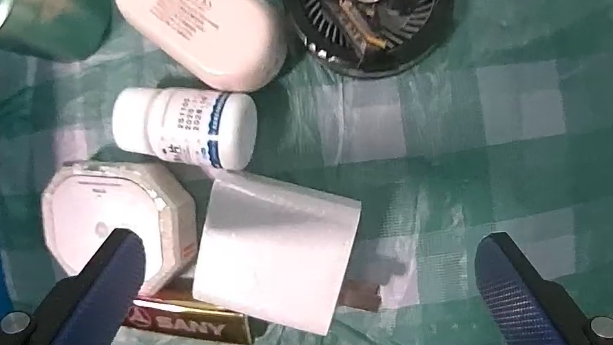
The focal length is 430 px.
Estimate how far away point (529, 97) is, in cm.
15.0
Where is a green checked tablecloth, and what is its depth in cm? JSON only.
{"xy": [602, 122], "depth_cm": 14.5}
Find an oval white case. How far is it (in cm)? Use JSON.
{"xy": [195, 18], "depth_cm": 14.0}
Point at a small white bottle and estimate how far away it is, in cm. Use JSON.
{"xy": [189, 129], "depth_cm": 13.9}
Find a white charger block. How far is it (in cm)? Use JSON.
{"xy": [278, 253], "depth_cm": 13.5}
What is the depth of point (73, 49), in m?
0.160
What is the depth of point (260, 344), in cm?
16.1
